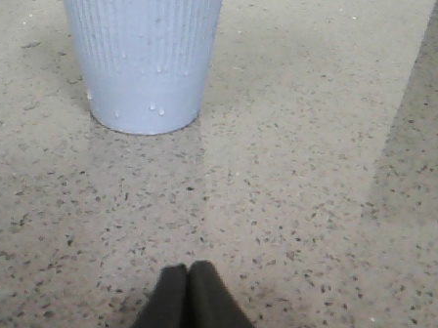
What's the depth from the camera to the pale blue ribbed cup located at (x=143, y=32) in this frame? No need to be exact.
19 cm

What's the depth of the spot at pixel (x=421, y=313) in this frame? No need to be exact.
16 cm

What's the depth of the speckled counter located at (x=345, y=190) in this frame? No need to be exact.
21 cm

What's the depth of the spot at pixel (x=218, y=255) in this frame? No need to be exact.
17 cm

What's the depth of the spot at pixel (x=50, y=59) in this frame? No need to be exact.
29 cm

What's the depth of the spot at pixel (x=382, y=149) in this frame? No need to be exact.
23 cm

